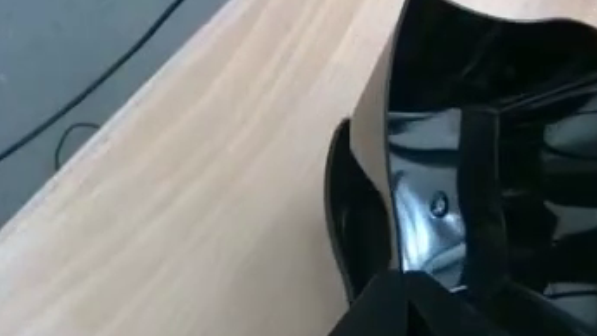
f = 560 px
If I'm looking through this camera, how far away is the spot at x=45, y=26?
approximately 1265 millimetres
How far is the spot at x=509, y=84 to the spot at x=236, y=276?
approximately 97 millimetres
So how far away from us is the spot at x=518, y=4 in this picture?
approximately 247 millimetres
